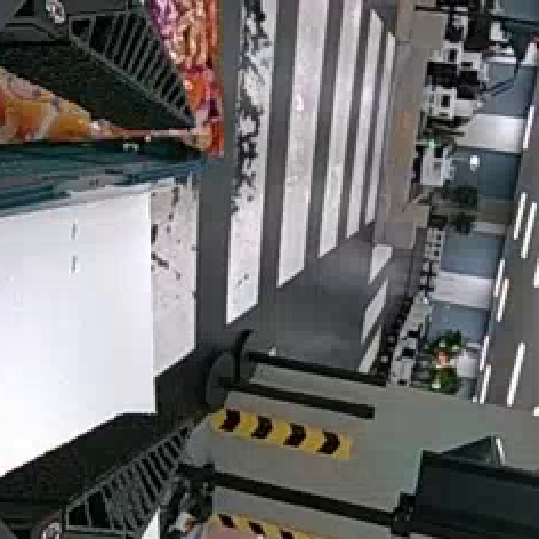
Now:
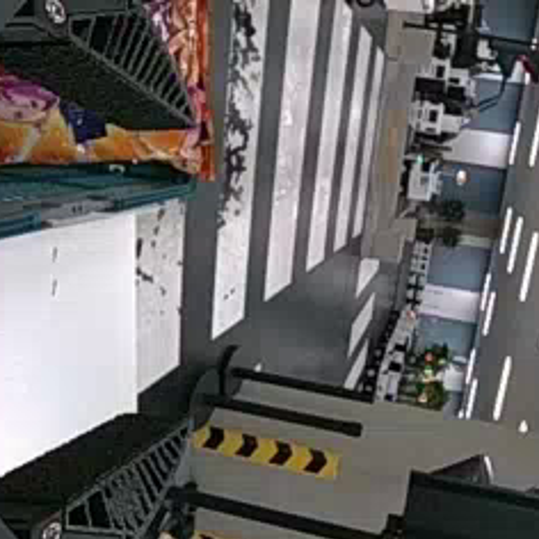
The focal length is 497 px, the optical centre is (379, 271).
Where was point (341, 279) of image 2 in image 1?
[354, 265]
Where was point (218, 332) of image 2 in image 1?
[232, 316]
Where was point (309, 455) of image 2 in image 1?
[323, 437]
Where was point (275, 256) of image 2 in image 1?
[288, 242]
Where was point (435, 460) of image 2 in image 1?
[446, 442]
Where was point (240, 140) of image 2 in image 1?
[252, 126]
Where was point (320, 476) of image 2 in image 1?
[334, 457]
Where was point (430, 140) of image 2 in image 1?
[443, 125]
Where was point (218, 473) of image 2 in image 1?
[234, 454]
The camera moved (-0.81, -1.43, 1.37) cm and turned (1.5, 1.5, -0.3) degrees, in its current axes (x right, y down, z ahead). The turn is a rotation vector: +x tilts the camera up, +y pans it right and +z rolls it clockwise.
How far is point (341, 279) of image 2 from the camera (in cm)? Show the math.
Same point in image 1: (354, 265)
Lens distortion: small
Without the rotation = (354, 265) rotated by (-1.5, -1.5, 0.3) degrees = (341, 278)
Shift in y = 278 − 279 = -1 px, too small to triangulate
Depth ≈ 585.1 cm
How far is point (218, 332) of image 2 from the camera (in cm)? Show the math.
Same point in image 1: (232, 316)
Lens distortion: small
Without the rotation = (232, 316) rotated by (-1.5, -1.5, 0.3) degrees = (217, 329)
Shift in y = 329 − 332 = -3 px, too small to triangulate
Depth ≈ 275.4 cm
